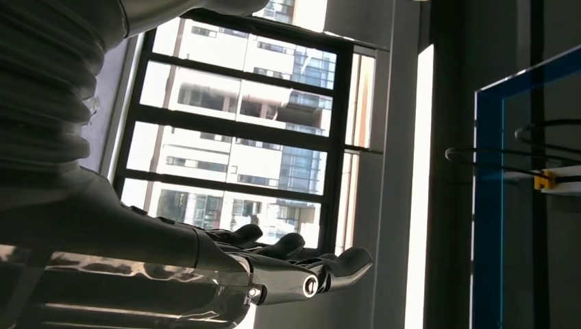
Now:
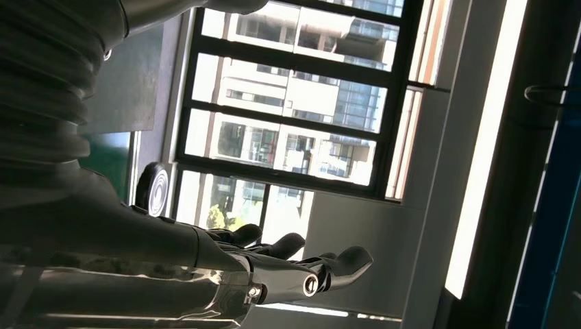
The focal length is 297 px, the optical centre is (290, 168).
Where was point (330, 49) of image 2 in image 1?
[272, 116]
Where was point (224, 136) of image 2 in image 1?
[165, 205]
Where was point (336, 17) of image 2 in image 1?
[275, 89]
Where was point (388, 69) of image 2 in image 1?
[326, 134]
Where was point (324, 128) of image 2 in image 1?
[269, 192]
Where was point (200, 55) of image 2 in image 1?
[137, 123]
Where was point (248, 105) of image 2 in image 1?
[190, 172]
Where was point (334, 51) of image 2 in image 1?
[276, 118]
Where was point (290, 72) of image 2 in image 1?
[233, 139]
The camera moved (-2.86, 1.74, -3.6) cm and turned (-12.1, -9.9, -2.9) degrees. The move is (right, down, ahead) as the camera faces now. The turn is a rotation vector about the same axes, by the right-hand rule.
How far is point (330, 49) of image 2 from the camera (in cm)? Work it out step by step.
Match in image 1: (272, 116)
Lens distortion: small
With the camera's turn undone = (272, 116) rotated by (12.1, 9.9, 2.9) degrees = (329, 48)
Parallax in x = 329 - 330 = -1 px, too small to triangulate
Estimated depth ≈ 279.7 cm
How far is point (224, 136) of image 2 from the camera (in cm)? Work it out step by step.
Match in image 1: (165, 205)
Lens distortion: small
With the camera's turn undone = (165, 205) rotated by (12.1, 9.9, 2.9) degrees = (222, 137)
Parallax in x = 222 - 224 = -2 px, too small to triangulate
Estimated depth ≈ 285.1 cm
